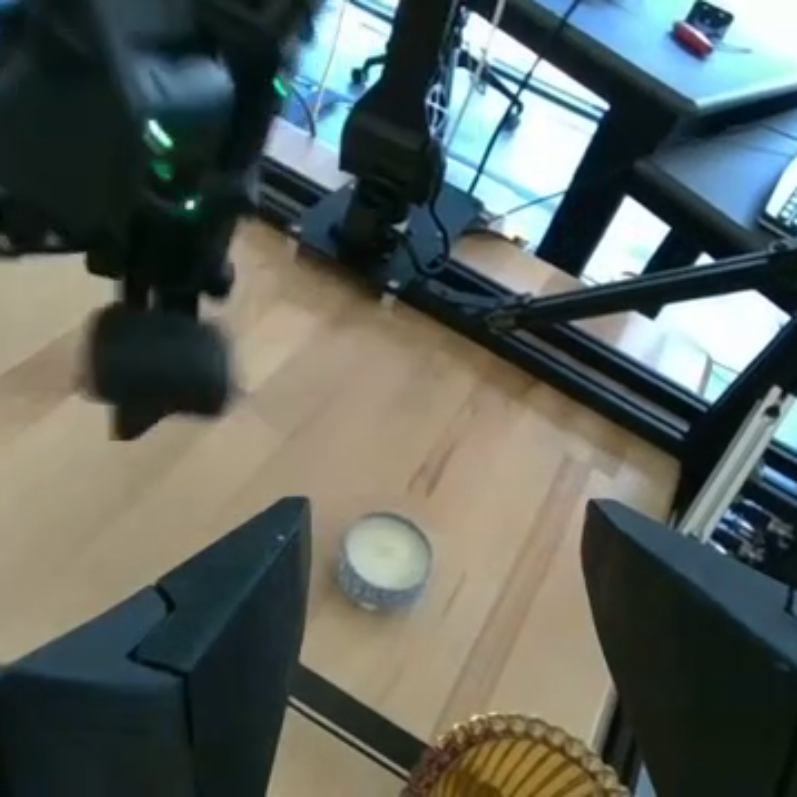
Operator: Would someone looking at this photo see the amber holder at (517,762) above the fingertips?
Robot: No.
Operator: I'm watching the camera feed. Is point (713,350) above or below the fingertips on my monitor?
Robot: Above.
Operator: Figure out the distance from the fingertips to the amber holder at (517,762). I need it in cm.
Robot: About 13cm.
